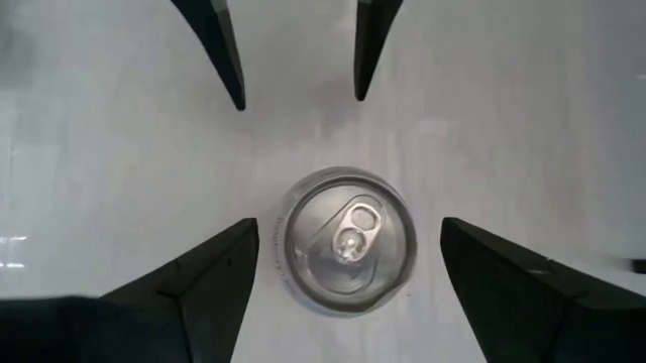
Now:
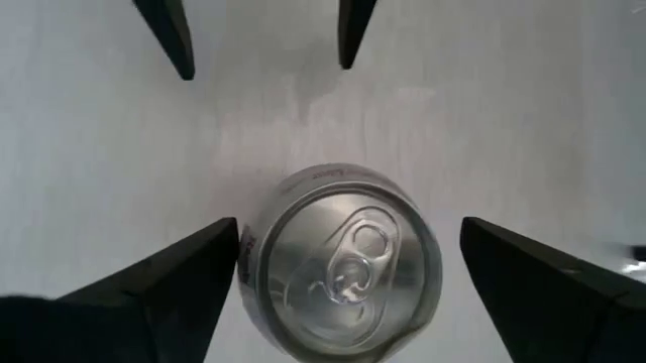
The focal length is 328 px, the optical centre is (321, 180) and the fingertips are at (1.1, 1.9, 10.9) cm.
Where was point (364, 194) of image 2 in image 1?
[360, 185]
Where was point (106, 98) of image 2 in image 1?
[173, 129]
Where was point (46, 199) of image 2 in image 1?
[120, 208]
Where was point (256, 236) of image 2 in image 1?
[283, 216]
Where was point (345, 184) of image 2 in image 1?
[345, 177]
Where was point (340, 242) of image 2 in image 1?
[342, 219]
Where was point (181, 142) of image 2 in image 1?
[231, 162]
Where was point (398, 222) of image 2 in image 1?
[384, 205]
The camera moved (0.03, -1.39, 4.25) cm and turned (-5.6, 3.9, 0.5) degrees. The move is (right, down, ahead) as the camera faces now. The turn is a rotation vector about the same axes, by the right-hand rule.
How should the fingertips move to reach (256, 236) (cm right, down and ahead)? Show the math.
Same point in image 1: (283, 216)
Lens distortion: small
Corrected for the turn = (283, 216) rotated by (5.6, -3.9, -0.5) degrees = (261, 184)
Parallax in y = 184 - 236 = -52 px
Pixels from centre = 184 - 180 = 4 px
Depth = (focal length · move down - pixels from centre · move ahead) / parallax = (328 · (-1.39) - 4 · 4.25) / (-52) = (-455.92 - 17) / (-52) = -472.92 / (-52) = 9.1 cm
Right of the camera = (x - centre x) · depth / focal length = (256 - 321) · 9.1 / 328 = -1.8 cm
Down from the camera = (y - centre y) · depth / focal length = (236 - 180) · 9.1 / 328 = 1.6 cm
From the fingertips = (right, down, depth) - fingertips = (-1.8, 1.6, 9.1) - (1.1, 1.9, 10.9) = (-2.9, -0.3, -1.8) cm
Is that point where the fingertips would close? maybe
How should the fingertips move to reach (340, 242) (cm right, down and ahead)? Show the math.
Same point in image 1: (342, 219)
Lens distortion: small
Corrected for the turn = (342, 219) rotated by (5.6, -3.9, -0.5) degrees = (320, 187)
Parallax in y = 187 - 242 = -55 px
Pixels from centre = 187 - 180 = 7 px
Depth = (focal length · move down - pixels from centre · move ahead) / parallax = (328 · (-1.39) - 7 · 4.25) / (-55) = (-455.92 - 29.75) / (-55) = -485.67 / (-55) = 8.8 cm
Right of the camera = (x - centre x) · depth / focal length = (340 - 321) · 8.8 / 328 = 0.5 cm
Down from the camera = (y - centre y) · depth / focal length = (242 - 180) · 8.8 / 328 = 1.7 cm
From the fingertips = (right, down, depth) - fingertips = (0.5, 1.7, 8.8) - (1.1, 1.9, 10.9) = (-0.6, -0.2, -2.1) cm
Is that point where the fingertips would close? yes
